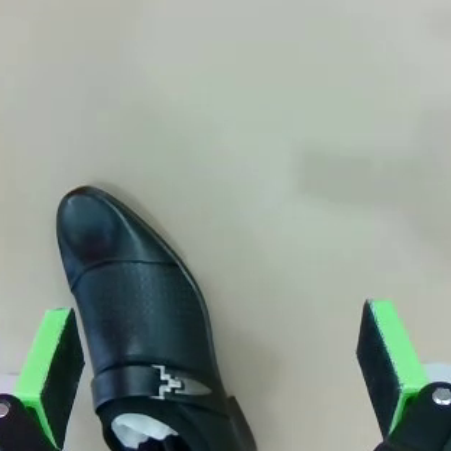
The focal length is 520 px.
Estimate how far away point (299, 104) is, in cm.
36.7
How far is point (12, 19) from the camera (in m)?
0.440
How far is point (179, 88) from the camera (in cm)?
39.4
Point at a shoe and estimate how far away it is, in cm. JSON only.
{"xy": [162, 402], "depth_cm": 32.1}
